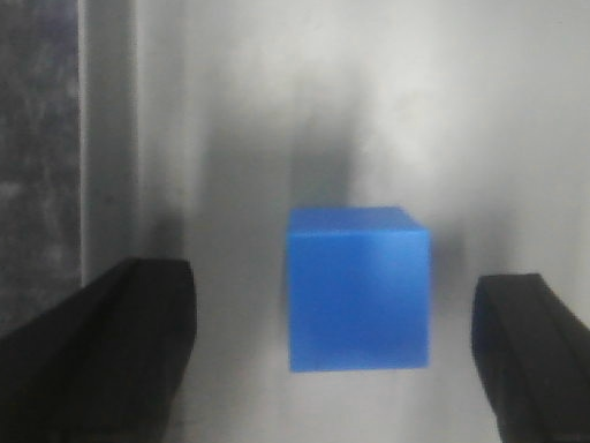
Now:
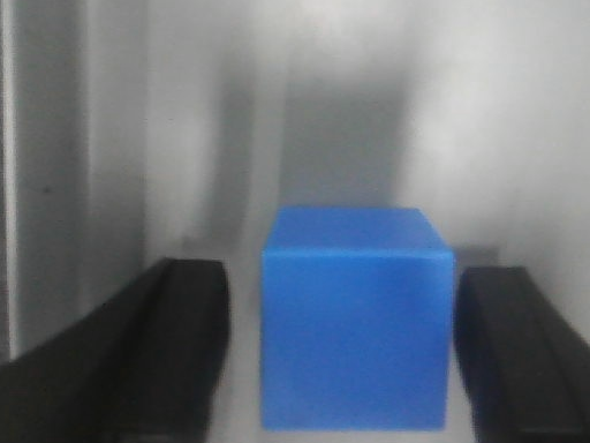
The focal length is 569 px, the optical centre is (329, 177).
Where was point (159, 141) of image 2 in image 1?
[194, 160]
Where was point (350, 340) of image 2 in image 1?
[352, 299]
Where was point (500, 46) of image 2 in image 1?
[455, 80]
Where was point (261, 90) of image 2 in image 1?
[273, 118]
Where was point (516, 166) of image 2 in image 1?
[472, 171]
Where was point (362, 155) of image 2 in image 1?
[353, 166]
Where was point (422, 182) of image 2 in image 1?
[400, 186]
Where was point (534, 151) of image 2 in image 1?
[485, 159]
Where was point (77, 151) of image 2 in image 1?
[130, 170]
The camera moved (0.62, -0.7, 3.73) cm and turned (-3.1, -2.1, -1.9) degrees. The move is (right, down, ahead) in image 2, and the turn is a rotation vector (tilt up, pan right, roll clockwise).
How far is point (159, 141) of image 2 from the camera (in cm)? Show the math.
Same point in image 1: (194, 160)
Lens distortion: small
With the camera's turn undone = (194, 160) rotated by (3.1, 2.1, 1.9) degrees = (217, 125)
Shift in x = 217 - 159 = 58 px
Pixels from centre = 217 - 329 = -112 px
Depth = (focal length · move right - pixels from centre · move ahead) / shift = (569 · 0.62 - (-112) · 3.73) / 58 = (352.78 - (-417.76)) / 58 = 770.54 / 58 = 13.3 cm
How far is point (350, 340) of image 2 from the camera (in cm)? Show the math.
Same point in image 1: (352, 299)
Lens distortion: small
With the camera's turn undone = (352, 299) rotated by (3.1, 2.1, 1.9) degrees = (369, 268)
Shift in y = 268 - 340 = -72 px
Pixels from centre = 268 - 177 = 91 px
Depth = (focal length · move down - pixels from centre · move ahead) / shift = (569 · (-0.7) - 91 · 3.73) / (-72) = (-398.3 - 339.43) / (-72) = -737.73 / (-72) = 10.2 cm
